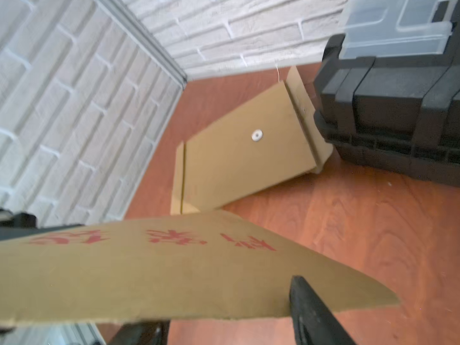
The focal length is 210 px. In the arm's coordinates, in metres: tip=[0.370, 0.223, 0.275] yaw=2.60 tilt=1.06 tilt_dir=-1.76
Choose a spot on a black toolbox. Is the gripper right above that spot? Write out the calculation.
Black toolbox: at (443, 118)
Where the gripper would land: (333, 293)
Gap right in the picture ≈ 0.130 m
Gap up in the picture ≈ 0.116 m
Picture right, in the arm's axes = (cos(yaw), sin(yaw)) = (cos(2.60), sin(2.60)) = (-0.857, 0.516)
Picture up, in the arm's axes = (-sin(yaw), cos(yaw)) = (-0.516, -0.857)
Move = gap right × picture right + gap up × picture up = 0.130 × (-0.857, 0.516) + 0.116 × (-0.516, -0.857) = (-0.171, -0.032) m
New position = tip + move = (0.370, 0.223) + (-0.171, -0.032) = (0.199, 0.191) m
Length of the move = √((-0.171)² + (-0.032)²) = 0.174 m
Lined up (within 0.02 m)? 0.174 ≥ 0.02, so no
